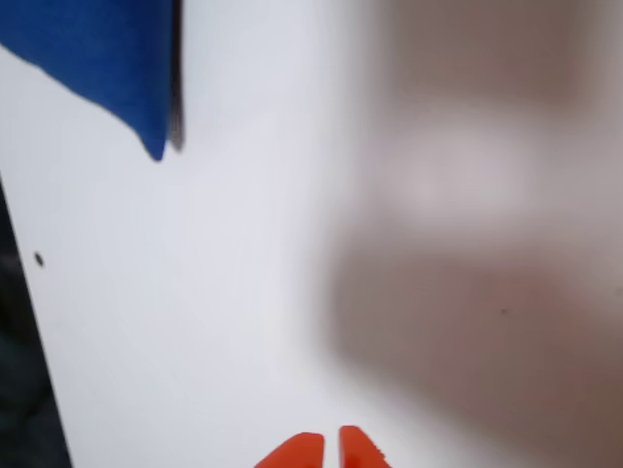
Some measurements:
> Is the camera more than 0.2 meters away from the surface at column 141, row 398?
yes
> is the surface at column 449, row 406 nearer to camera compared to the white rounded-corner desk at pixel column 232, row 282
yes
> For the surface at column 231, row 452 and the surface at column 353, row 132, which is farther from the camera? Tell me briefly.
The surface at column 231, row 452, by depth.
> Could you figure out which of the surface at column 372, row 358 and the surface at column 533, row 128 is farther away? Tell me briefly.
the surface at column 372, row 358
